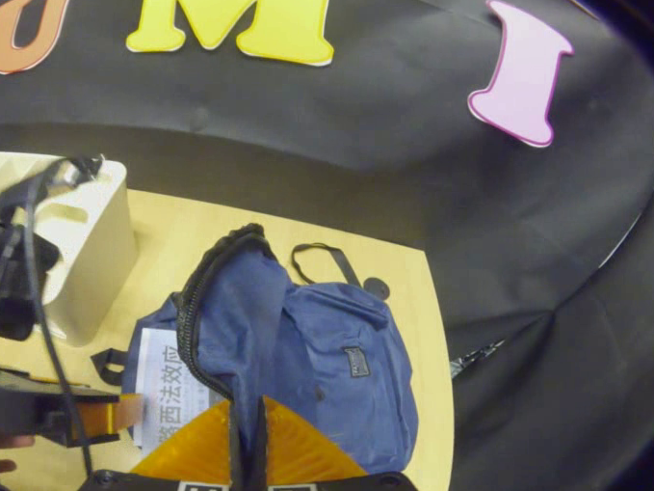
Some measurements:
Tell me the distance from the viewpoint to the spot at (502,296). I need it in centimeters. No need to be exact. Just the number. 69
Tell me the distance from the viewpoint to the spot at (304,432). I need it in centimeters. No need to be exact. Just the number. 10
Tell me the distance from the viewpoint to the spot at (181,187). I need it in centimeters. No need to be exact. Just the number. 60
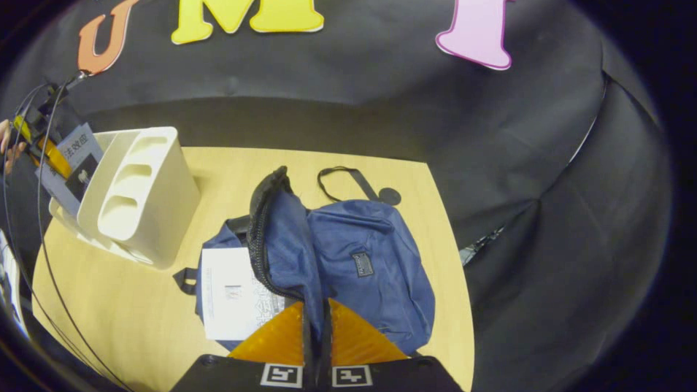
Tell me the distance from the viewpoint to the bookshelf seen at (141,190). I need it in centimeters. No need to be exact. Just the number. 28
Tell me the distance from the viewpoint to the blue schoolbag seen at (363,262). I need it in centimeters. No need to be exact. Just the number. 39
Tell me the distance from the viewpoint to the spot at (352,293). I need it in centimeters. No need to be exact. Just the number. 35
